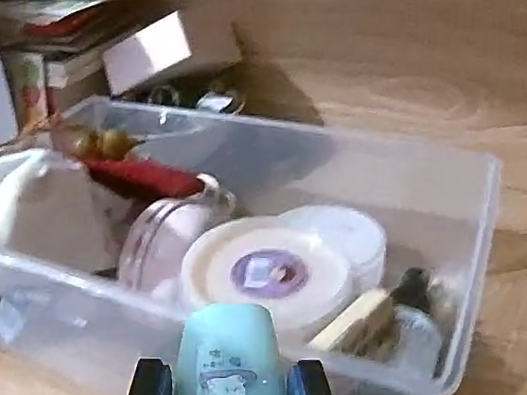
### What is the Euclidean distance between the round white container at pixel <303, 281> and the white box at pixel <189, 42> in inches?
Straight line: 8.5 inches.

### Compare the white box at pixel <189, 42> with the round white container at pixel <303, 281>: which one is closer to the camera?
That's the round white container.

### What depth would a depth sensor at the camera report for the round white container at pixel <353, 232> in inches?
Close to 11.8 inches.

